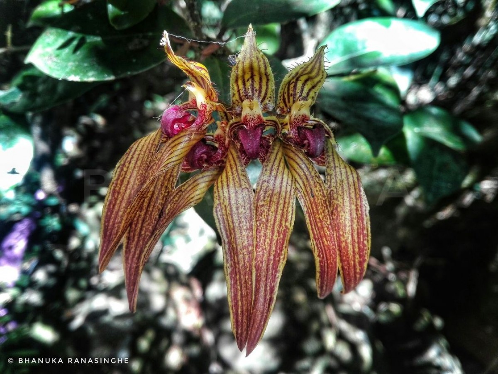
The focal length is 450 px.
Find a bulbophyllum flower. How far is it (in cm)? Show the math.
Position in the image: (233, 188)
Opposite edges: (136, 140), (368, 240)
Size in pixels = √((368 − 136)² + (240 − 140)²) = 253 px
Actual size ≈ 4.5 cm
Distance from the camera = focal length × actual size / size in pixels = 450 × 4.5 / 253 = 8.0 cm
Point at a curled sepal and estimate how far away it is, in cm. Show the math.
Position in the image: (269, 237)
Opposite edges: (247, 354), (279, 140)
Size in pixels = √((279 − 247)² + (354 − 140)²) = 216 px
Actual size ≈ 3.6 cm
Distance from the camera = focal length × actual size / size in pixels = 450 × 3.6 / 216 = 7.5 cm
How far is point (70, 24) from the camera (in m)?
0.109
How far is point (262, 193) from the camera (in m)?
0.077
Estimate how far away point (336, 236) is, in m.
0.080
